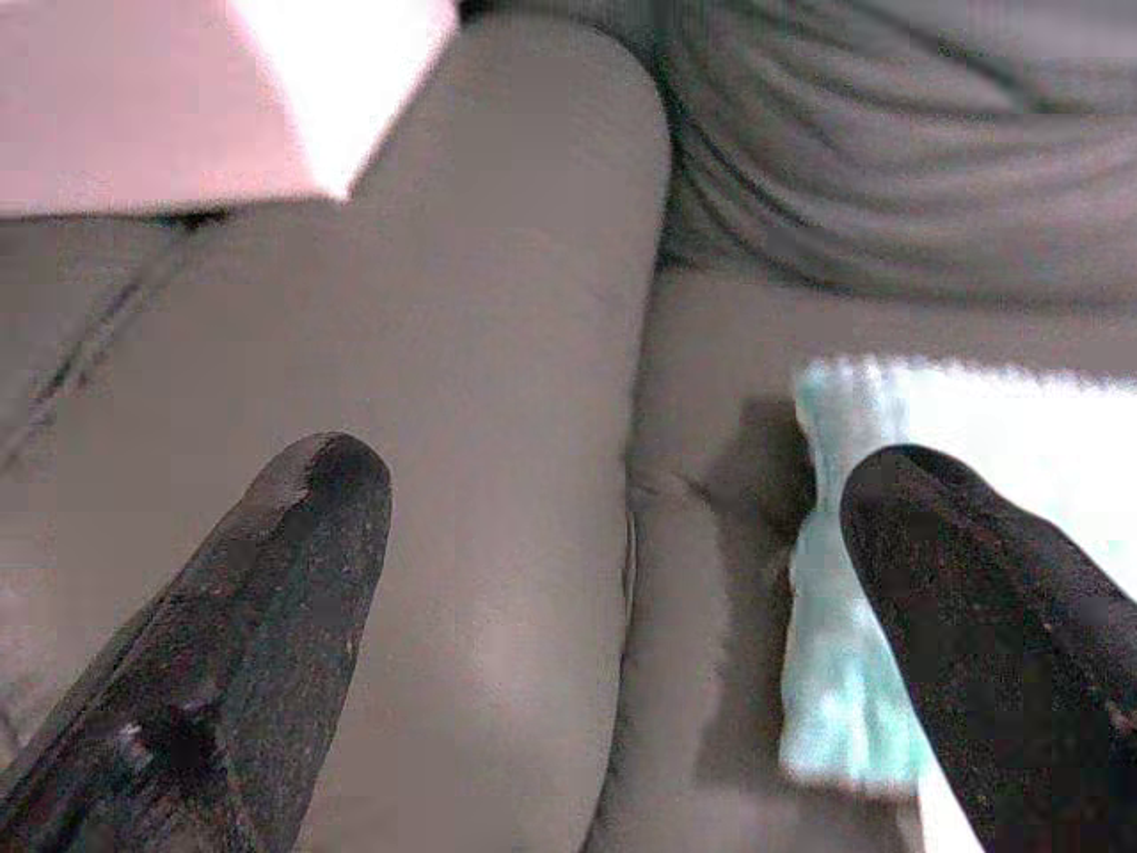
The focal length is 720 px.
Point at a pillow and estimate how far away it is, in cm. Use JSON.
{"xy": [1049, 436], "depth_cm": 32.9}
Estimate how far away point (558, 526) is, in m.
0.309
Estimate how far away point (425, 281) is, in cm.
35.2
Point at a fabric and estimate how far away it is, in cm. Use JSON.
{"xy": [448, 318], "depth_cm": 33.9}
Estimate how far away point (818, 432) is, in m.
0.389
